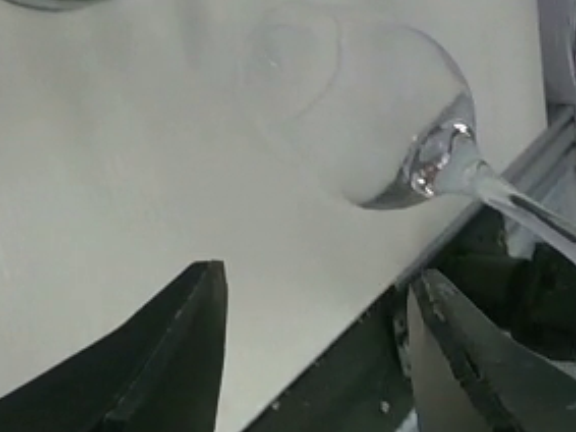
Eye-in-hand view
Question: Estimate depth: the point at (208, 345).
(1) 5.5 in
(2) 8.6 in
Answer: 1

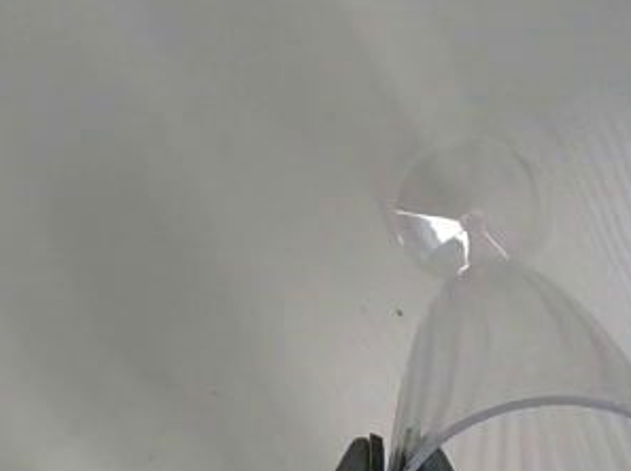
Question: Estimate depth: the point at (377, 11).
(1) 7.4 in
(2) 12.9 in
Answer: 2

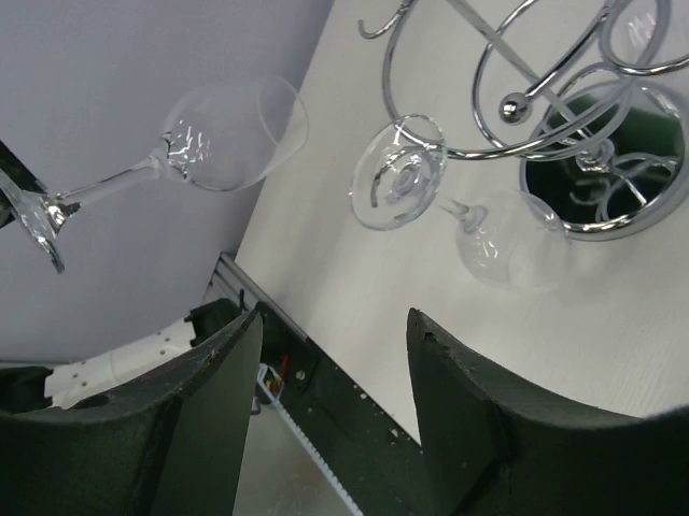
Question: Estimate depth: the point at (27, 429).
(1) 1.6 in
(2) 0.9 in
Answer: 1

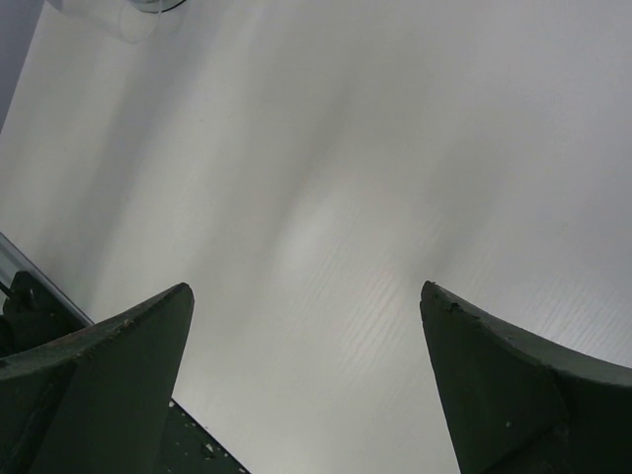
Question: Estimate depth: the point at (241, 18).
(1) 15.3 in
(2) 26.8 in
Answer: 1

